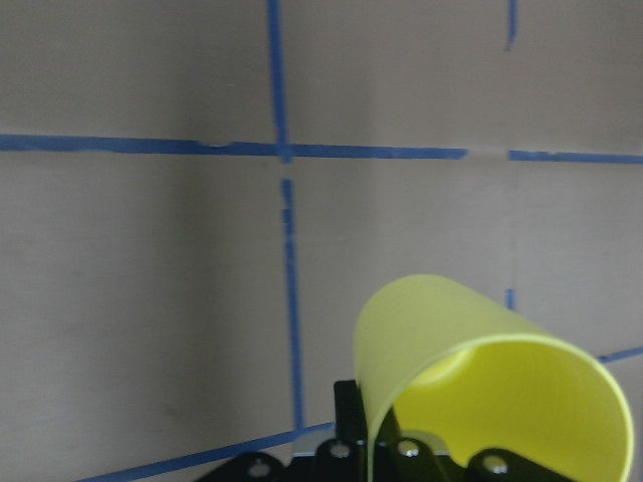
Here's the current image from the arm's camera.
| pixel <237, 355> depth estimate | 368 mm |
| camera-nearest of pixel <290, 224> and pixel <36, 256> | pixel <36, 256> |
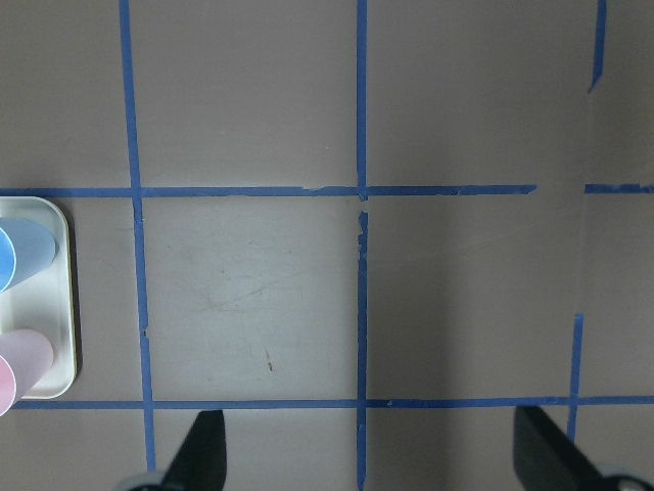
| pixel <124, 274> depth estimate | 515 mm |
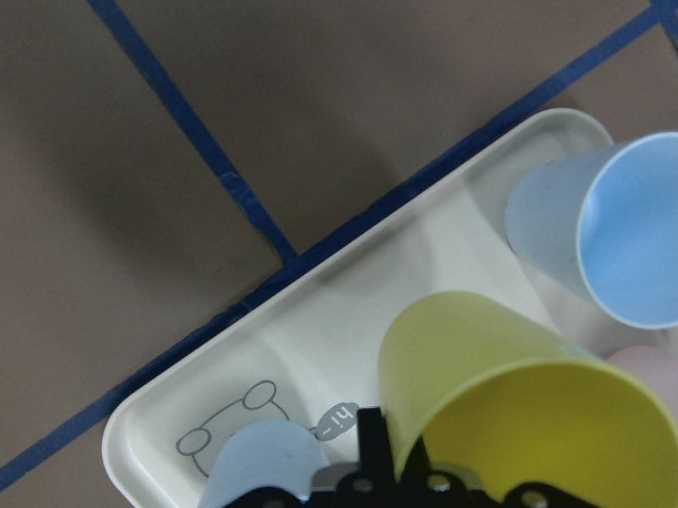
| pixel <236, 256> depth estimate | 256 mm |
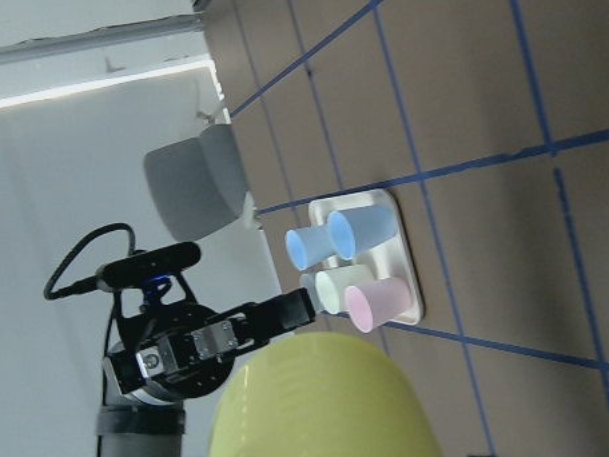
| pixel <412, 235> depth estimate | 929 mm |
